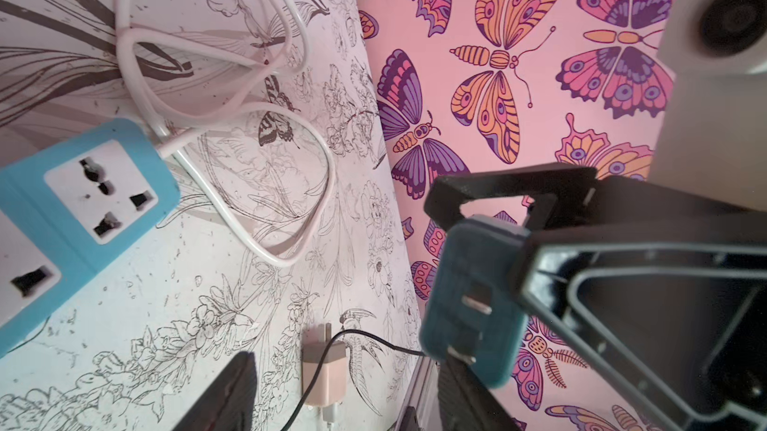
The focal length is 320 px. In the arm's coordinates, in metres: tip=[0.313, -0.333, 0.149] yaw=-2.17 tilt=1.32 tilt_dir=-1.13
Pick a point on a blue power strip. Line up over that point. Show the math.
Blue power strip: pixel (14, 190)
Where the gripper would land: (93, 375)
Gap right in the image ≈ -0.063 m
Gap up in the image ≈ 0.053 m
Image right, in the arm's axes = (cos(yaw), sin(yaw)) = (cos(-2.17), sin(-2.17)) = (-0.564, -0.826)
Image up, in the arm's axes = (-sin(yaw), cos(yaw)) = (0.826, -0.564)
Move = gap right × image right + gap up × image up = -0.063 × (-0.564, -0.826) + 0.053 × (0.826, -0.564) = (0.079, 0.022) m
Target = tip + move = (0.313, -0.333) + (0.079, 0.022) = (0.392, -0.311) m
Length of the move = √(0.079² + 0.022²) = 0.082 m
Lined up to begin with (within 0.02 m)? 0.082 ≥ 0.02, so no
